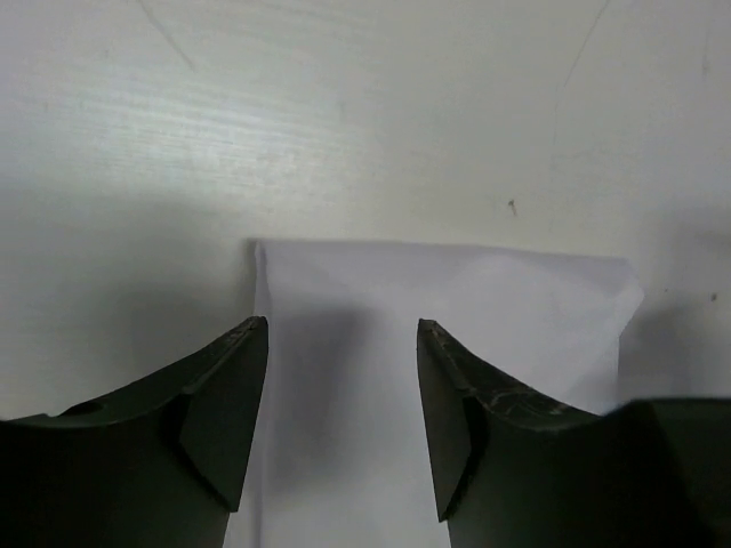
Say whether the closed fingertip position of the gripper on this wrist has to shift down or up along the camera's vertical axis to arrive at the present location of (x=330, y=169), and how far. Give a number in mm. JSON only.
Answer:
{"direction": "up", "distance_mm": 66}

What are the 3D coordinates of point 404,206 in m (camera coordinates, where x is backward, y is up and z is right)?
(-0.221, 0.036, 0.024)

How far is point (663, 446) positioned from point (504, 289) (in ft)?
0.717

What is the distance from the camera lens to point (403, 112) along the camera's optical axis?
0.212 meters

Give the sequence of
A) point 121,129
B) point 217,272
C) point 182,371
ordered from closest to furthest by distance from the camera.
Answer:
point 182,371 < point 121,129 < point 217,272

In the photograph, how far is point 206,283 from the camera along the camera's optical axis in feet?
0.631

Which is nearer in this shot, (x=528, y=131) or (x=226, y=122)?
(x=226, y=122)

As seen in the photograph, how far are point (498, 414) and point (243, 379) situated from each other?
0.074 meters

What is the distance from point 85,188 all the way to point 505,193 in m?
0.198

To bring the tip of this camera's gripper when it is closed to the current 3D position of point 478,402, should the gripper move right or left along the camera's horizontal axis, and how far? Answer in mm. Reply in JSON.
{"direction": "right", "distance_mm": 27}

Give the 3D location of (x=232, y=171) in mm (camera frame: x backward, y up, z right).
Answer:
(-188, 45, -52)

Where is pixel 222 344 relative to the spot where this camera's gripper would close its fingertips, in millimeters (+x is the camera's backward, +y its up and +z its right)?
(33, 0, -30)

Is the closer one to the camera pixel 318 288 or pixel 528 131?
pixel 318 288

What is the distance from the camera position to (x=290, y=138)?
195 mm

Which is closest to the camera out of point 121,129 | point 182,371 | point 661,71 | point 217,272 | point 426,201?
point 182,371

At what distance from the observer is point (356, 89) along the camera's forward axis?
202 mm

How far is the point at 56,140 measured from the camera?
0.164m

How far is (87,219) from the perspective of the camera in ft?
0.564

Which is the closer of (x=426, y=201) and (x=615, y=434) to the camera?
(x=615, y=434)

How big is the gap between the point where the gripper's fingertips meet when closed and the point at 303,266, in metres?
0.062

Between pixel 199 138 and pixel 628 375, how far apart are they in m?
0.307

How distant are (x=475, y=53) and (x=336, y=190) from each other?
10.0 centimetres

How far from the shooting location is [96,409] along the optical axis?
73 millimetres

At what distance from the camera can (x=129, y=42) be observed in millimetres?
167

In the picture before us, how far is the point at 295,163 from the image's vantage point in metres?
0.198

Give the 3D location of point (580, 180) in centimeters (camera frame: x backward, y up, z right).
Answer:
(-26.1, 5.7, 13.1)

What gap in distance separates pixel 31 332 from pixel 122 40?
0.117m
